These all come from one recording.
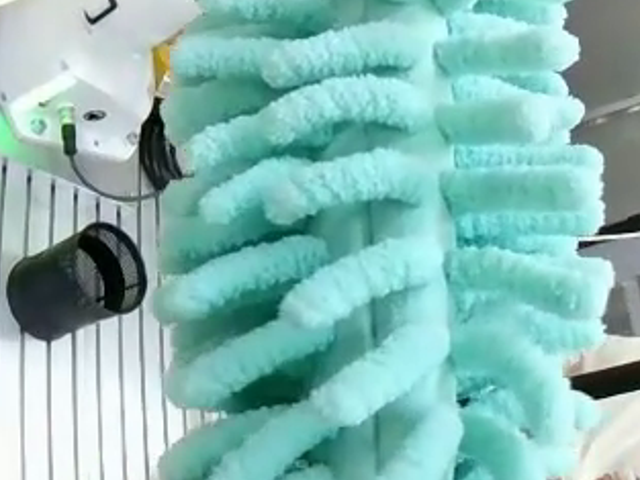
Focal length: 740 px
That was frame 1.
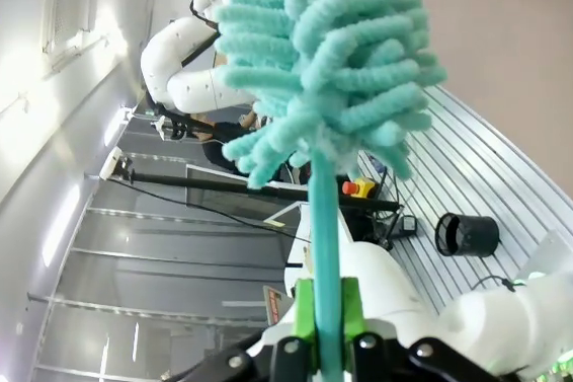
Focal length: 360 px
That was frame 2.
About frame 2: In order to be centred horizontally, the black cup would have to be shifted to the left.
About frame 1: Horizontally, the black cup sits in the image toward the left.
